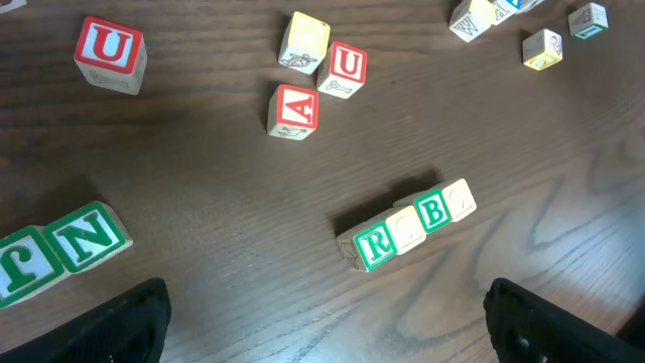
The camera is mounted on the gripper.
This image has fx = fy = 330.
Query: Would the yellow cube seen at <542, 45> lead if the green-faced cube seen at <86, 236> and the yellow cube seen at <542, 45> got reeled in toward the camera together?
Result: no
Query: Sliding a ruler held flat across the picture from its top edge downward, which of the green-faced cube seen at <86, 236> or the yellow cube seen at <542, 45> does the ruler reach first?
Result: the yellow cube
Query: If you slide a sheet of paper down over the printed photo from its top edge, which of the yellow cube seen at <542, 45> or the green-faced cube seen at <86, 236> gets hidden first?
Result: the yellow cube
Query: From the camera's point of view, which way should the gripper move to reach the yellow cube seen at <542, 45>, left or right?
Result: right
